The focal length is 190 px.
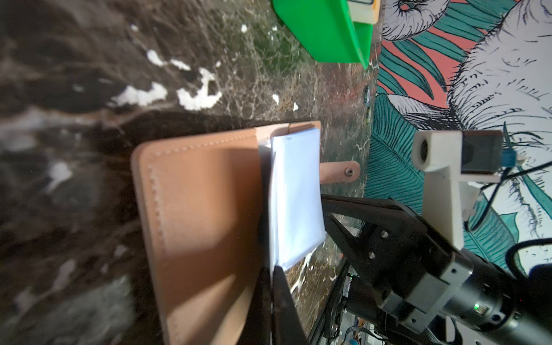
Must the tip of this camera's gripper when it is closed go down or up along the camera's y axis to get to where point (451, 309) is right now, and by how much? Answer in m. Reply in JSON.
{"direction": "down", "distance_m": 0.055}

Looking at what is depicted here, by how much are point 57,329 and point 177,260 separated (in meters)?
0.031

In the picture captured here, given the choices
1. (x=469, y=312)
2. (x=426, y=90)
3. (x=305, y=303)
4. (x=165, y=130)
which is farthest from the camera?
(x=426, y=90)

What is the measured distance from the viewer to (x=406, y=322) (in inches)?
5.54

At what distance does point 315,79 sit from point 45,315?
0.628ft

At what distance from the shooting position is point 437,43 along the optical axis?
501mm

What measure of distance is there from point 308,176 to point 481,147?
126 mm

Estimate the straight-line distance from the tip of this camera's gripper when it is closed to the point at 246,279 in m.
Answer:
0.013

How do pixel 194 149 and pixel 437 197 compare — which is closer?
pixel 194 149

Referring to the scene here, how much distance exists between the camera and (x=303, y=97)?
0.518 feet

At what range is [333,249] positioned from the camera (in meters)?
0.306

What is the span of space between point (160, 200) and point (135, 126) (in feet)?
0.076

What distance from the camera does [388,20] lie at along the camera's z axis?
0.554m

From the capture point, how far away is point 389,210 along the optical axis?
0.166 meters

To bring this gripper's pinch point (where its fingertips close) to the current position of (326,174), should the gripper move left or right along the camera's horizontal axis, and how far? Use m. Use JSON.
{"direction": "right", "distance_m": 0.056}

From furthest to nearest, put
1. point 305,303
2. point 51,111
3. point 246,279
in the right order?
1. point 305,303
2. point 246,279
3. point 51,111

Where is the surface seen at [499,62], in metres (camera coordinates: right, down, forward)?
(0.528, -0.222, 0.445)

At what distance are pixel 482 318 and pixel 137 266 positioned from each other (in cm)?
23.6

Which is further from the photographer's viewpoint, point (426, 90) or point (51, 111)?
point (426, 90)

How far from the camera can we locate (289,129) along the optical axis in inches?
5.44

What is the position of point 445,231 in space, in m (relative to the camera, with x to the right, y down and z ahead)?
(0.140, 0.049, 0.155)

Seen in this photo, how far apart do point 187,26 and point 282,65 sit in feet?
0.224

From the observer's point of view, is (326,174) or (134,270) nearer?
(134,270)

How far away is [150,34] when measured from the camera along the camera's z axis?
6.1 cm

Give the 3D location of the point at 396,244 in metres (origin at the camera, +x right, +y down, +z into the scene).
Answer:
(0.105, 0.061, 0.161)

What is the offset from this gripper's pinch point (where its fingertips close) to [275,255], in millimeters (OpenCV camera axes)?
(4, 0, 24)

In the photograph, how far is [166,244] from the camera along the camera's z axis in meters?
0.063
